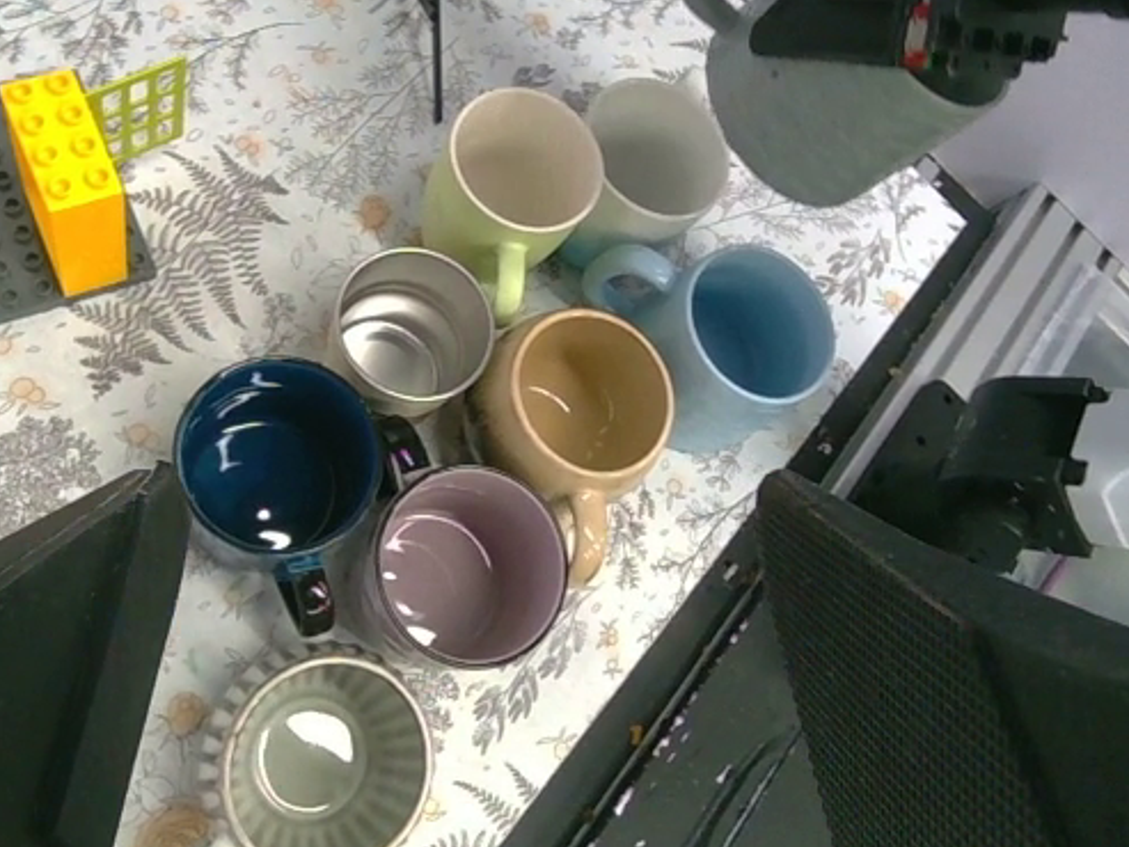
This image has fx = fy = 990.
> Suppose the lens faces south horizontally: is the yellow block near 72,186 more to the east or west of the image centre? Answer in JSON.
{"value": "east"}
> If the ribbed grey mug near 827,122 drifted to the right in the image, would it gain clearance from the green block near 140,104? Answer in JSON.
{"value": "yes"}
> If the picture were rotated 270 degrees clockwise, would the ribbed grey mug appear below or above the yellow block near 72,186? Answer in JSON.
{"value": "above"}
